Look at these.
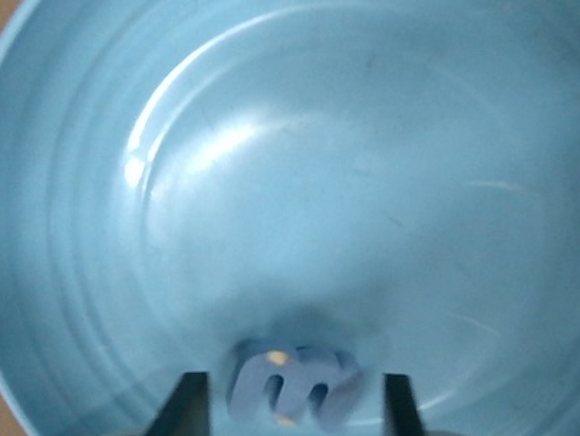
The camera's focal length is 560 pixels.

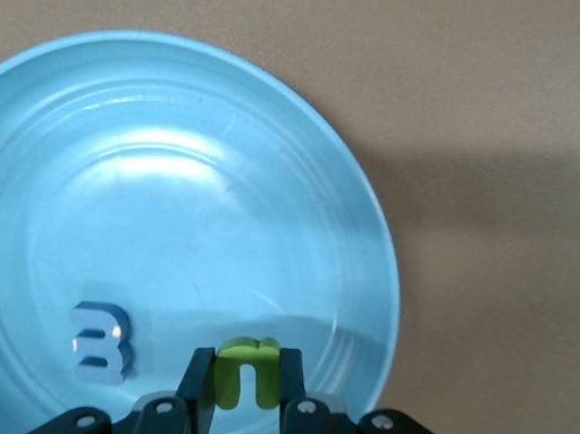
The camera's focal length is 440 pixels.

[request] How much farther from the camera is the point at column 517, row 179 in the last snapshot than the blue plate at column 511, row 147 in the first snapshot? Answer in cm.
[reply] 2.5 centimetres
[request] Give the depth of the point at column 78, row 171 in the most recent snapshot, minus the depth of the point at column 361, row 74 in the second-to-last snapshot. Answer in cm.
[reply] 3.0 centimetres
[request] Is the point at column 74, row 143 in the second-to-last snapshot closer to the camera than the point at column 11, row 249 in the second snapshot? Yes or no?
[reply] yes
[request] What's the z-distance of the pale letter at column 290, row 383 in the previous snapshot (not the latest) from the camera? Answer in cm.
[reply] ~16.8 centimetres
